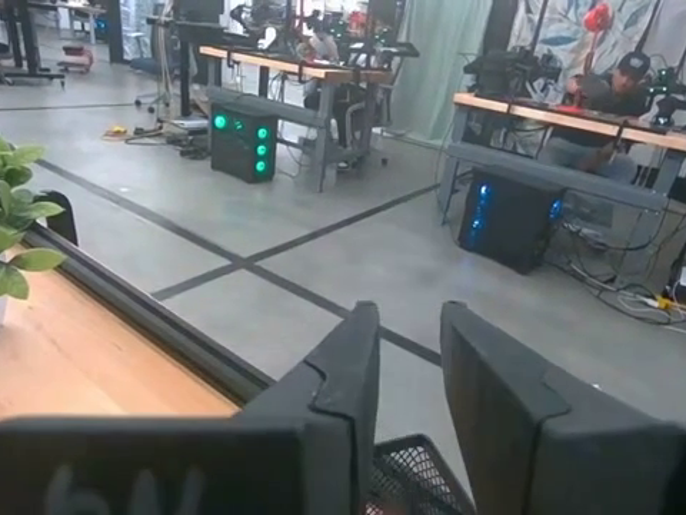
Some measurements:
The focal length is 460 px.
* **camera depth of the organizer @ [406, 469] (feet):** 0.6
* **deeper object, the spot at pixel [605, 342] vs the spot at pixel [669, 162]:** spot at pixel [669, 162]
* **measured depth of the spot at pixel [305, 102] (feet):** 11.6
* **lens-to-spot at pixel [678, 158] distance (feet):** 7.7
* **the spot at pixel [568, 298]/the spot at pixel [105, 271] farther from lens:** spot at pixel [568, 298]
* **the spot at pixel [660, 364] depth estimate (feet):** 6.3
